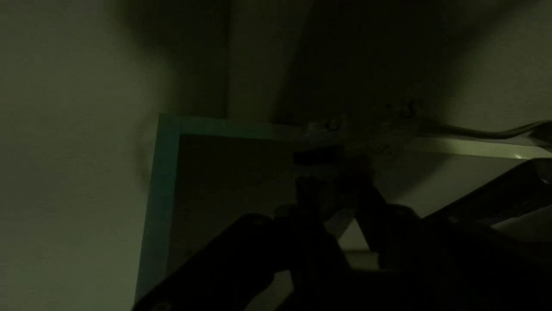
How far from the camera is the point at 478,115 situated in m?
0.22

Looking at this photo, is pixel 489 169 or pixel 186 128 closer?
pixel 186 128

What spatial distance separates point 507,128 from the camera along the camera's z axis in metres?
0.24

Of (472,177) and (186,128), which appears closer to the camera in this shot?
(186,128)

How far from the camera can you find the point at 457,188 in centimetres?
30.5

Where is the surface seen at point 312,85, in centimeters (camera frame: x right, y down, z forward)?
(2.0, -4.3, 18.8)

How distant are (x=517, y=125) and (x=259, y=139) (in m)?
0.19

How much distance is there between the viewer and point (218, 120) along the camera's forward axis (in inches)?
7.83

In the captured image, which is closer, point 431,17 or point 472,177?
point 431,17

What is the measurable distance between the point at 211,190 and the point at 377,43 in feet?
0.50

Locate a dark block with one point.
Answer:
(318, 155)

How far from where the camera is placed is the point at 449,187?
299mm

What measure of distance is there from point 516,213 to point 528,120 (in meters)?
0.11

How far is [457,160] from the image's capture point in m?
0.25

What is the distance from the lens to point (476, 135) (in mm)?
238

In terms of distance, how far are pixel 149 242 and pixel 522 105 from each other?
249 mm

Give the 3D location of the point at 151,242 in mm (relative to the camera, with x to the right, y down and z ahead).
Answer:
(-61, 42, 154)

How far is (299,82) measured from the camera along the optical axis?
186mm
